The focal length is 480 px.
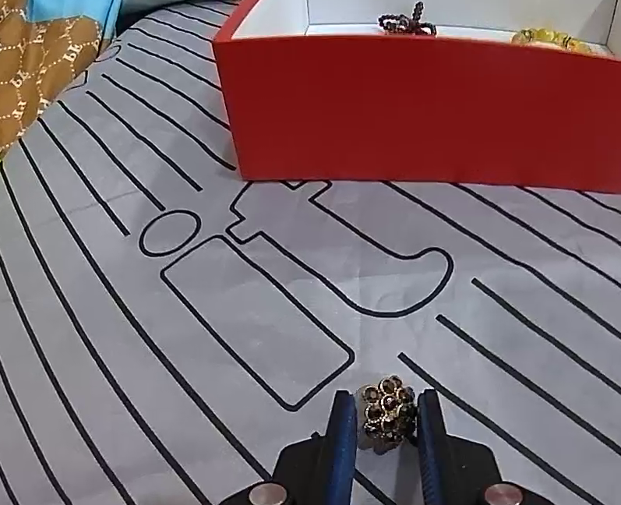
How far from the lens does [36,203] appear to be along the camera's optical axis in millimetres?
214

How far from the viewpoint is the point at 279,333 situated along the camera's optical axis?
15.3cm

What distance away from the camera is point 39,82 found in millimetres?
330

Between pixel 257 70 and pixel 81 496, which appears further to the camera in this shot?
pixel 257 70

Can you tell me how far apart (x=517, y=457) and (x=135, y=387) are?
0.391 ft

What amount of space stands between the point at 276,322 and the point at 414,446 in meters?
0.06

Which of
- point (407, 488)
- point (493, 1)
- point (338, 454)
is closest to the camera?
point (338, 454)

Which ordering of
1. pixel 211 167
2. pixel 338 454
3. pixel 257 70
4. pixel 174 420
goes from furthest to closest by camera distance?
pixel 211 167 > pixel 257 70 > pixel 174 420 > pixel 338 454

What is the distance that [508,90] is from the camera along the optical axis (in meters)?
0.15

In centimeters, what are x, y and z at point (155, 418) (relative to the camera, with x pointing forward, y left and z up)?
(13.8, 4.9, -5.0)

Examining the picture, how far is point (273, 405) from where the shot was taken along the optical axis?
0.14 m

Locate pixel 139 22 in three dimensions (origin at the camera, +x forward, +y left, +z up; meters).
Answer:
(0.376, 0.159, 0.204)

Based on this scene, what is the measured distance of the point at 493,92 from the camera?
0.504 feet

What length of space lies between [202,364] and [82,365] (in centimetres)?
4.6

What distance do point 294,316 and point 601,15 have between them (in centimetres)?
30.3

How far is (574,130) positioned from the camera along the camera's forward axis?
0.16m

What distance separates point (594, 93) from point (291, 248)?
0.12 meters

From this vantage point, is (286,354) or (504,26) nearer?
(286,354)

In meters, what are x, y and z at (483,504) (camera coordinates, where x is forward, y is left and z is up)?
(0.069, -0.028, -0.042)

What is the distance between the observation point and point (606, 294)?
146 millimetres

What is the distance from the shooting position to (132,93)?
27.5 cm
